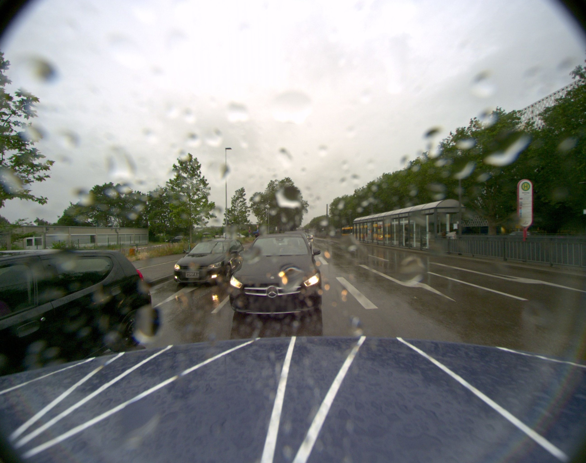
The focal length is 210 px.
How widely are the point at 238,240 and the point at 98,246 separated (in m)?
26.6

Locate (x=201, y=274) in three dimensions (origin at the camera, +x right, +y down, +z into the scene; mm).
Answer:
(-2724, 1189, 6018)

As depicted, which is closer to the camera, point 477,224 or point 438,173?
point 438,173

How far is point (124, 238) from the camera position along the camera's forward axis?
47.6 metres

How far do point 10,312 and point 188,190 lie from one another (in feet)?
58.8

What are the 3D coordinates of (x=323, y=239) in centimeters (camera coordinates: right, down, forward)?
(810, 172, 5672)

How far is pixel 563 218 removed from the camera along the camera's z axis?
1441 inches

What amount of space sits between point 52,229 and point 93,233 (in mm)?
6961

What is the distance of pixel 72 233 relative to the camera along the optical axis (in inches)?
1433

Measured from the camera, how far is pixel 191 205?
17.6m

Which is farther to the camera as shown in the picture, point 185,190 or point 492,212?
point 492,212

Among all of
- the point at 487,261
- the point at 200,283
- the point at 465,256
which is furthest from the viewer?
the point at 465,256

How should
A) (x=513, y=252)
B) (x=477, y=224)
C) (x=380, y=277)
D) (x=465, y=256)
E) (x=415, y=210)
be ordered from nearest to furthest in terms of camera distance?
(x=380, y=277) → (x=513, y=252) → (x=465, y=256) → (x=415, y=210) → (x=477, y=224)

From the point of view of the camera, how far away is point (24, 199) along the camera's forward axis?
7.70 m

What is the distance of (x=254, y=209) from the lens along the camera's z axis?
2409 inches

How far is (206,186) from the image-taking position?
62.2 ft

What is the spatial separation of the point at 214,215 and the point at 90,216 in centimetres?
5742

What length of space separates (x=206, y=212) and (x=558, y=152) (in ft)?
116

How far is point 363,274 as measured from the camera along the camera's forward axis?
7818 mm

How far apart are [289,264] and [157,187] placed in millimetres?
69055

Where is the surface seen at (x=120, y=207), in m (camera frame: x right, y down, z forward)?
(-49.92, -7.64, 59.04)

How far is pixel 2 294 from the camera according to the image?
1.90 m

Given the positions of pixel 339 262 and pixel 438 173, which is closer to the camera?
pixel 339 262
